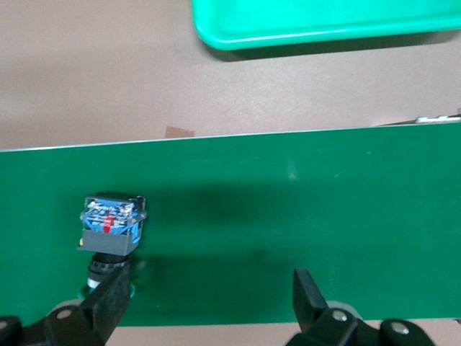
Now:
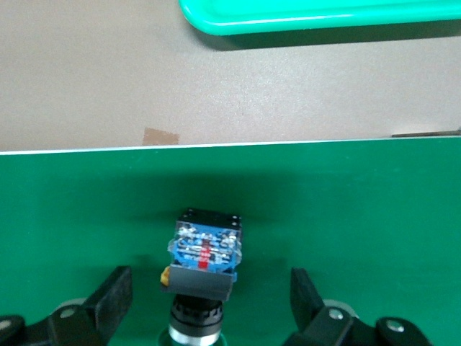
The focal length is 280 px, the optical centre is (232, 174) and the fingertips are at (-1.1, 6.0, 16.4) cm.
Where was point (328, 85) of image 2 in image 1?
[316, 87]
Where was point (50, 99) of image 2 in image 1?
[87, 105]
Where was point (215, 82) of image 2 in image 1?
[223, 87]
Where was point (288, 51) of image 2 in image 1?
[282, 61]
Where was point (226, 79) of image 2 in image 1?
[232, 85]
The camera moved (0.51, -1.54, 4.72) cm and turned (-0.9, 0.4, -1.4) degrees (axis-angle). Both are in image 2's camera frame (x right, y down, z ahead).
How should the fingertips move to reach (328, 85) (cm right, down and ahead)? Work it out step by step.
Same point in image 1: (316, 87)
Lens distortion: small
With the camera's turn undone = (316, 87) rotated by (0.9, -0.4, 1.4) degrees = (316, 84)
Disparity in x = 316 − 328 = -12 px
Pixels from centre = 316 − 232 = 84 px
Depth = (focal length × move right − pixels from centre × move ahead) ÷ disparity = (280 × 0.51 − 84 × 4.72) ÷ (-12) = (142.8 − 396.48) ÷ (-12) = -253.68 ÷ (-12) = 21.1 cm
Right of the camera = (x − centre x) × depth ÷ focal length = (328 − 232) × 21.1 ÷ 280 = 7.2 cm
Down from the camera = (y − centre y) × depth ÷ focal length = (85 − 174) × 21.1 ÷ 280 = -6.7 cm
From the fingertips = (right, down, depth) − fingertips = (7.2, -6.7, 21.1) − (-1.1, 6.0, 16.4) = (8.3, -12.7, 4.7) cm
Between the fingers? no
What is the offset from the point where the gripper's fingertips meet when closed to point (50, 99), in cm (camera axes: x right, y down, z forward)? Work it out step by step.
Same point in image 1: (87, 105)
Lens distortion: small
With the camera's turn undone = (87, 105) rotated by (0.9, -0.4, 1.4) degrees = (86, 96)
Disparity in x = 86 − 50 = 36 px
Pixels from centre = 86 − 232 = -146 px
Depth = (focal length × move right − pixels from centre × move ahead) ÷ disparity = (280 × 0.51 − (-146) × 4.72) ÷ 36 = (142.8 − (-689.12)) ÷ 36 = 831.92 ÷ 36 = 23.1 cm
Right of the camera ≈ -15.2 cm
Down from the camera ≈ -6.3 cm
From the fingertips = (right, down, depth) − fingertips = (-15.2, -6.3, 23.1) − (-1.1, 6.0, 16.4) = (-14.1, -12.3, 6.7) cm
Between the fingers? no
